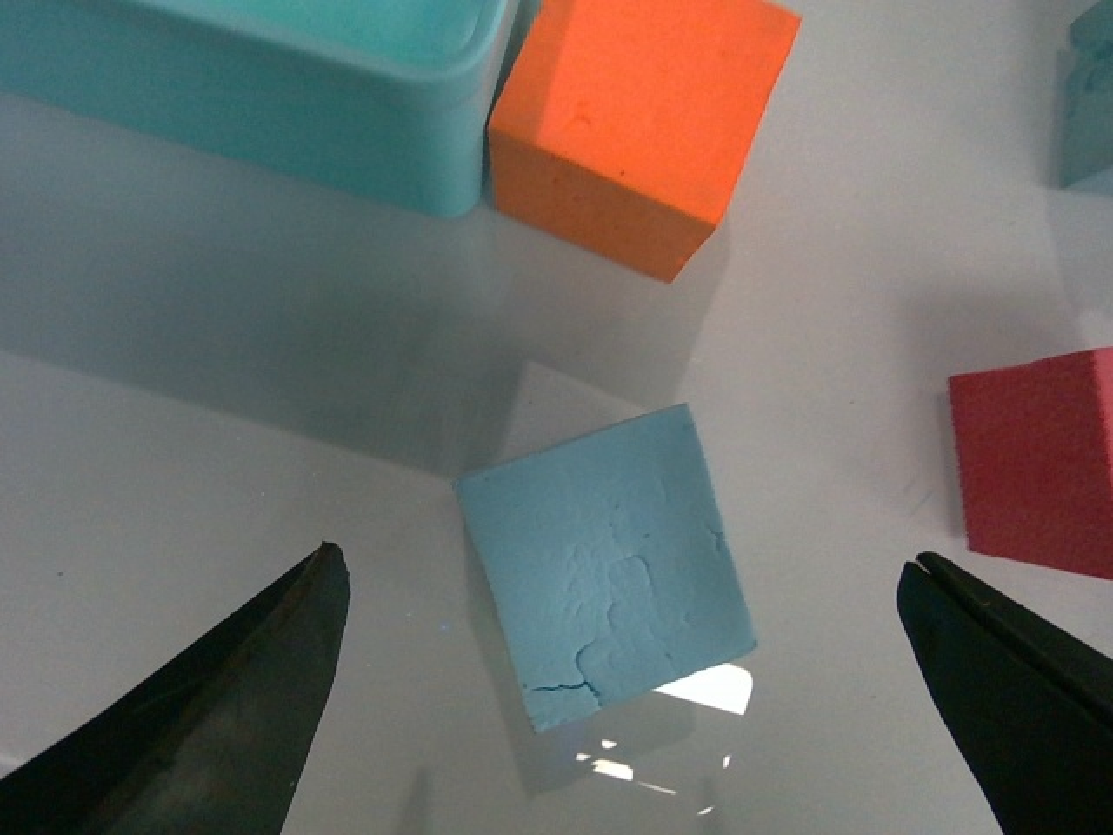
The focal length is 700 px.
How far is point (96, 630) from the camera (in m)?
0.209
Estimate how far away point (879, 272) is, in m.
0.234
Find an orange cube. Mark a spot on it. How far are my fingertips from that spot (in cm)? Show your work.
Where the fingertips would meet: at (616, 572), depth ≈ 10.2 cm
Orange cube: at (632, 103), depth ≈ 16.8 cm
Forward = object depth - fingertip depth = 16.8 - 10.2 = 6.6 cm
Right of the fingertips ≈ 1.0 cm
Down from the fingertips ≈ -10.0 cm
Total distance = √(forward² + right² + down²) = √(6.6² + 1.0² + (-10.0)²) = 12.0 cm
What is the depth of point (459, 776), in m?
0.214
